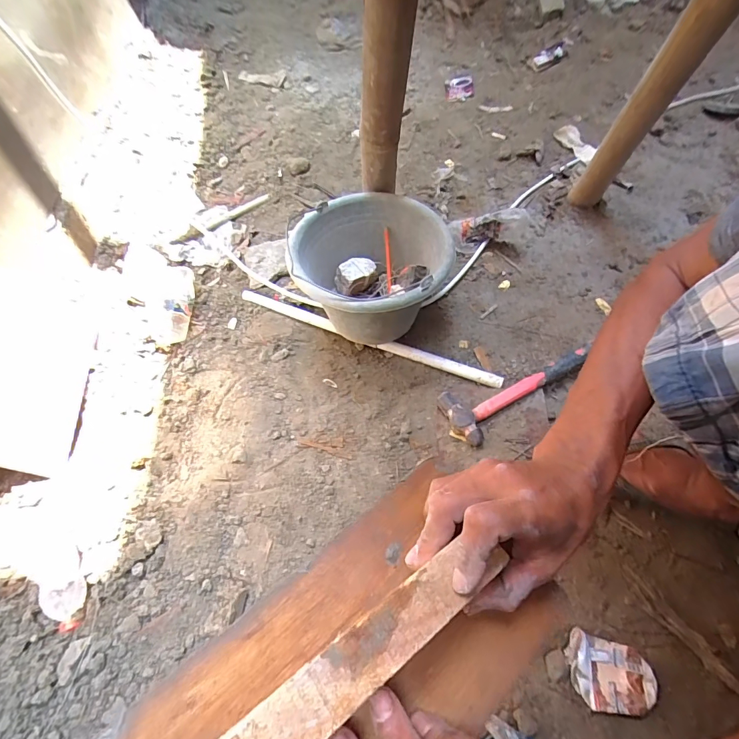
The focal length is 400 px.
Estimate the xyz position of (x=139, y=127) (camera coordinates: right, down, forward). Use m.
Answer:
(-0.573, -0.605, 1.002)

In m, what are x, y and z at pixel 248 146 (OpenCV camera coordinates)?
(-0.307, -0.564, 1.016)

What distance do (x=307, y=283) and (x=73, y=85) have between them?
0.789 metres

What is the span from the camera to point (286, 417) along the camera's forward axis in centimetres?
69.7

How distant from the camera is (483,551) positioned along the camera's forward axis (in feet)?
0.777

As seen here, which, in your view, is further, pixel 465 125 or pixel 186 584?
pixel 465 125

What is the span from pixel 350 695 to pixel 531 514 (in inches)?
5.72

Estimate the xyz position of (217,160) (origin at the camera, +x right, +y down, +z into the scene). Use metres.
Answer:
(-0.379, -0.521, 1.001)

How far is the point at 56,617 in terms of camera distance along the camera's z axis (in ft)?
1.664

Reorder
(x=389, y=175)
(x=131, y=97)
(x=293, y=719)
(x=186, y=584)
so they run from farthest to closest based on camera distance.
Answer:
(x=131, y=97), (x=389, y=175), (x=186, y=584), (x=293, y=719)

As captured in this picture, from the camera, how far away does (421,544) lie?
0.276 metres

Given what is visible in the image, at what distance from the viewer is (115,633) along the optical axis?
515 millimetres

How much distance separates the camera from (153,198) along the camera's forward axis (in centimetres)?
93.7

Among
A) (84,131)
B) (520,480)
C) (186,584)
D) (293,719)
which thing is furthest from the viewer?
(84,131)

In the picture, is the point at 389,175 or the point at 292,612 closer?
the point at 292,612

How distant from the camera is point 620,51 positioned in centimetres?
106.3

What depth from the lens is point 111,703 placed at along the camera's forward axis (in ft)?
1.565

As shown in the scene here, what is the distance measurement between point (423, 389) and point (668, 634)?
443 millimetres

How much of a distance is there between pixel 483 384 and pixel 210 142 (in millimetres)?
903

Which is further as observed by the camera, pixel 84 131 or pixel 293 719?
pixel 84 131

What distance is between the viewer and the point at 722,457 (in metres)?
0.268

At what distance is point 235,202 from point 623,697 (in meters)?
1.093

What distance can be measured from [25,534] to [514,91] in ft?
4.511
